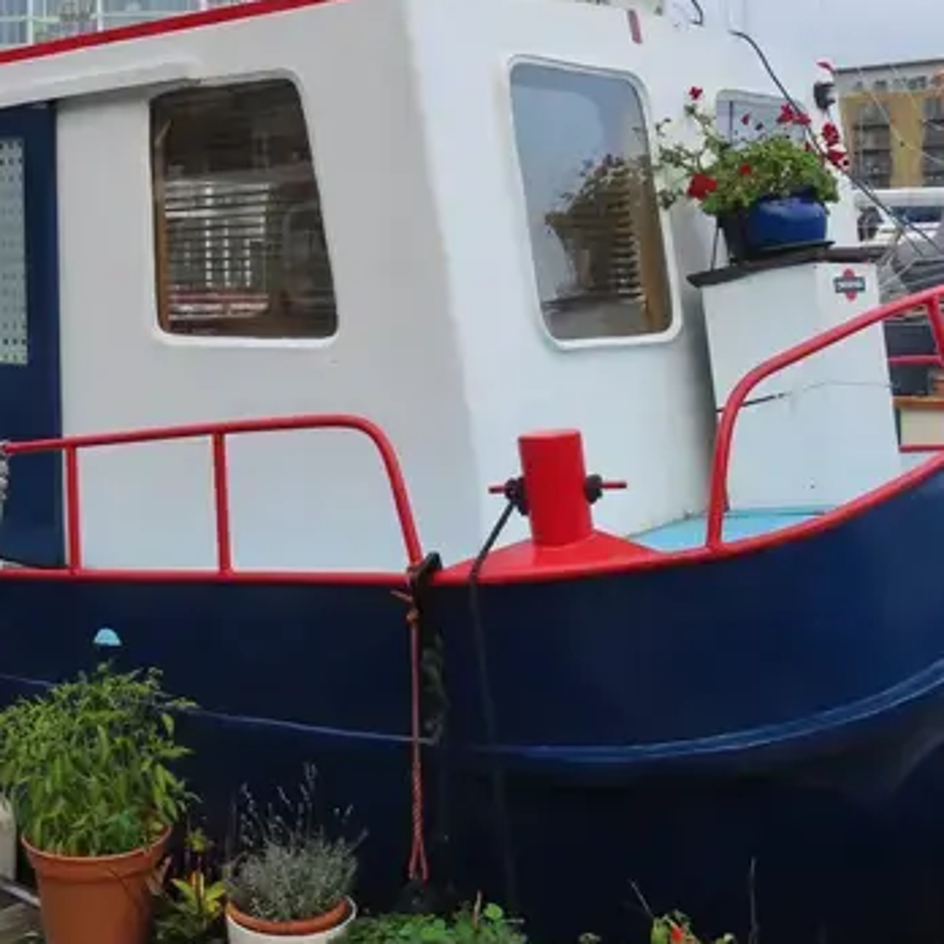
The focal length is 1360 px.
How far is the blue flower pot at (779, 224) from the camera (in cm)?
443.0
